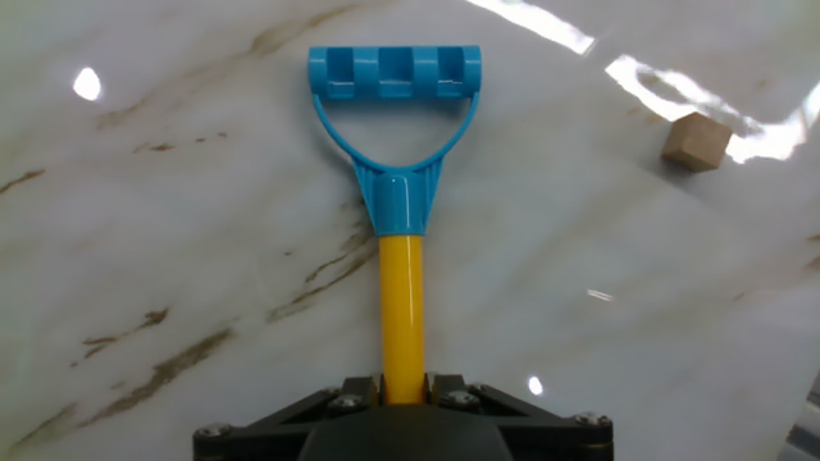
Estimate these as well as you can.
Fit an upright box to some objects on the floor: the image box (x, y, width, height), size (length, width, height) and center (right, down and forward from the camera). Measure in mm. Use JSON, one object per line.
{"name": "wooden cube", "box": [662, 113, 70, 60], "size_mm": [21, 21, 18], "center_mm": [130, -40, 266]}

